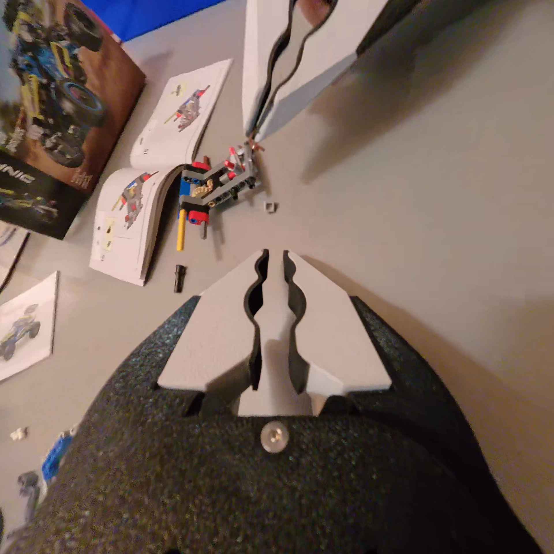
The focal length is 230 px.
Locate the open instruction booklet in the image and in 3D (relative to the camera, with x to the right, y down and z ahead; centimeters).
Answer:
[180,120], at (-11.1, -17.9, 26.6)

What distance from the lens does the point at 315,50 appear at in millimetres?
113

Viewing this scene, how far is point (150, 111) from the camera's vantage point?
30.6 cm

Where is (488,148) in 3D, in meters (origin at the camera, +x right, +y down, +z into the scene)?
(0.120, -0.073, 0.132)

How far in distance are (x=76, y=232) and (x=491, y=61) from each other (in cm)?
42.7

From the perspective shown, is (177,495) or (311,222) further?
(311,222)

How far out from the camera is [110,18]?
1.244 ft

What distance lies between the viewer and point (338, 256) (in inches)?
5.93

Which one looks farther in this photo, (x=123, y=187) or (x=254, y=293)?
(x=123, y=187)

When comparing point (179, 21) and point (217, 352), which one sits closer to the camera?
point (217, 352)

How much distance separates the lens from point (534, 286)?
0.108 m

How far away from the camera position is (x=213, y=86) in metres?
0.259

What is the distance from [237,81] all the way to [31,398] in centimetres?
39.6

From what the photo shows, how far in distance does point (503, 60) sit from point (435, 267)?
13.8 cm

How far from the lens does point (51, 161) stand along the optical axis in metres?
0.268

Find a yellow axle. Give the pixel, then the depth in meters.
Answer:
(180,229), 0.173 meters

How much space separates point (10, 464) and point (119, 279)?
206mm

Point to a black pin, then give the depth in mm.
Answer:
(180, 278), 198 mm

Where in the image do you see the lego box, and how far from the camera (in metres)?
(60, 105), 0.262 metres

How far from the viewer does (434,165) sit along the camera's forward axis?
0.141 metres

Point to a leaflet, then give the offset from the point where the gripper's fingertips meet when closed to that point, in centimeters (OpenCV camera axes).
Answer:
[26, 327], offset (-30.0, 7.4, 12.6)

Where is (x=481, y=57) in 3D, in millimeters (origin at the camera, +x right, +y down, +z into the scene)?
(130, -139, 148)
